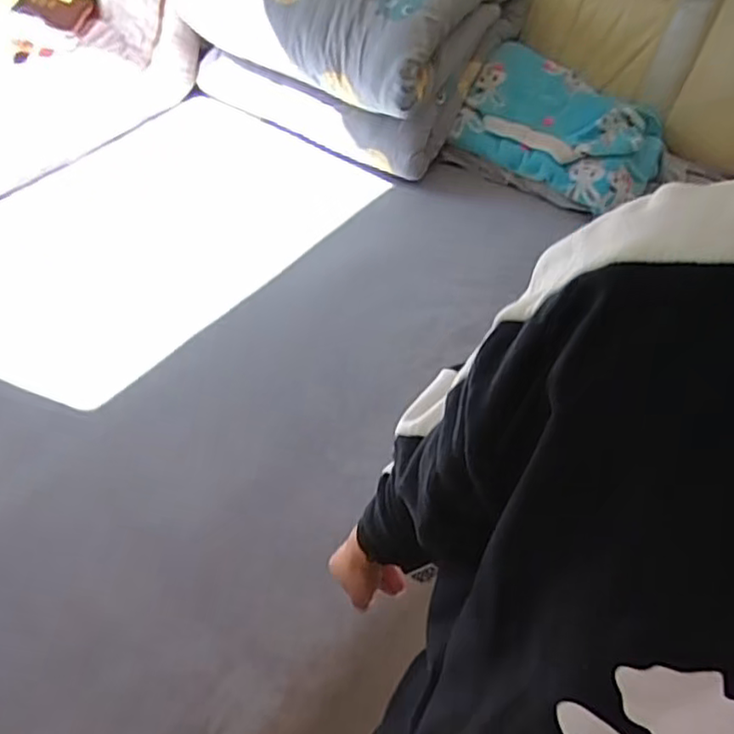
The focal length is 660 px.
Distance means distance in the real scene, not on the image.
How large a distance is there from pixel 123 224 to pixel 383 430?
3.162ft

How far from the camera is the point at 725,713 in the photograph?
18.7cm

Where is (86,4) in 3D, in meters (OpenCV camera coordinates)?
(-0.764, -0.987, 1.941)

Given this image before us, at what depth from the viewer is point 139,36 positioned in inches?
71.98

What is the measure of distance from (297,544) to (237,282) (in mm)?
1065

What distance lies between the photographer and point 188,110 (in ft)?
5.335

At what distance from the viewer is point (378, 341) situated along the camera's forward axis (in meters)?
1.212

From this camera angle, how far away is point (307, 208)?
1.720 metres

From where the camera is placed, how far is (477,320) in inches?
47.59

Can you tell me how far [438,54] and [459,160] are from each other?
0.705ft

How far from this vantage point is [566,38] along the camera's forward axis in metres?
1.479

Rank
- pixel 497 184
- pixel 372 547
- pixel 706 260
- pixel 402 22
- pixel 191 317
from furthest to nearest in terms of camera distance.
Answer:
pixel 191 317 → pixel 497 184 → pixel 402 22 → pixel 372 547 → pixel 706 260

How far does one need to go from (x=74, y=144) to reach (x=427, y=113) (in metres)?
1.149

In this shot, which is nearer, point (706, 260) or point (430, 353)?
point (706, 260)

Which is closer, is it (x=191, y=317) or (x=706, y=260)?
(x=706, y=260)

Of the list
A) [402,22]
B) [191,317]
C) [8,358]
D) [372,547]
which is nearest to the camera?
[372,547]

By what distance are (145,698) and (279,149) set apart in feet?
4.100

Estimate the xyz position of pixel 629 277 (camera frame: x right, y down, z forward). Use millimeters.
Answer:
(81, -27, 201)

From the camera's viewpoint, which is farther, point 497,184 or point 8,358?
point 8,358

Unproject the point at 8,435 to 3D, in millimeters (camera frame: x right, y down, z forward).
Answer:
(-558, 111, 1055)

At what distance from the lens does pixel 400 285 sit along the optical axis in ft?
4.275

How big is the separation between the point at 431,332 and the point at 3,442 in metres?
0.730

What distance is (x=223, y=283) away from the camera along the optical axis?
1866 millimetres
